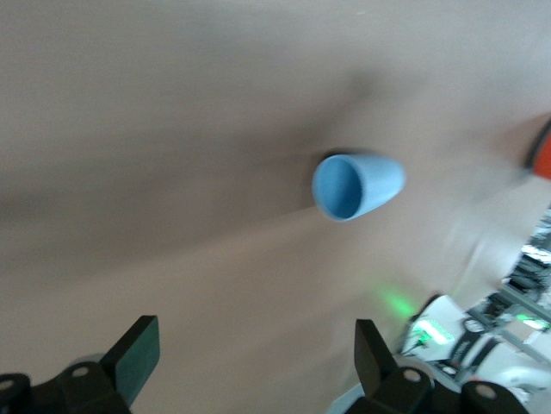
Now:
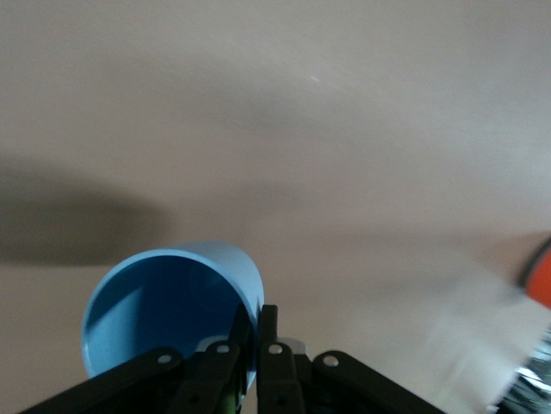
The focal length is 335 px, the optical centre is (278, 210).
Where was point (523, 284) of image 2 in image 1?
[529, 164]
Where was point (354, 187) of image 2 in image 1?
[391, 101]
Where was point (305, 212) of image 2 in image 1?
[356, 130]
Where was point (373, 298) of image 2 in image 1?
[409, 198]
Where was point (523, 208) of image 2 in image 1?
[529, 93]
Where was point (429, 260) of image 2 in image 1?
[451, 157]
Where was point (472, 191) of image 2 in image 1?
[485, 86]
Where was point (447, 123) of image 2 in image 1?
[463, 26]
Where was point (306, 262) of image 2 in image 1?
hidden
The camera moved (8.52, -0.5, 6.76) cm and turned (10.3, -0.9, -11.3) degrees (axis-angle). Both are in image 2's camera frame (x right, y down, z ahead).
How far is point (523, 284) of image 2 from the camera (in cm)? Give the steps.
In image 1: (529, 164)
Lens distortion: small
Corrected for the turn = (529, 164) rotated by (-10.3, 0.9, 11.3) degrees = (537, 275)
Parallax in x = 537 - 523 = 14 px
Pixels from centre = 537 - 278 = 259 px
Depth = (focal length * move right - pixels from centre * move ahead) / parallax = (335 * 8.52 - 259 * 6.76) / 14 = (2854.2 - 1750.84) / 14 = 1103.36 / 14 = 78.8 cm
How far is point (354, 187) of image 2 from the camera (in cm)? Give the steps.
In image 1: (391, 101)
Lens distortion: small
Corrected for the turn = (391, 101) rotated by (-10.3, 0.9, 11.3) degrees = (406, 187)
Parallax in x = 406 - 354 = 52 px
Pixels from centre = 406 - 278 = 128 px
Depth = (focal length * move right - pixels from centre * move ahead) / parallax = (335 * 8.52 - 128 * 6.76) / 52 = (2854.2 - 865.28) / 52 = 1988.92 / 52 = 38.2 cm
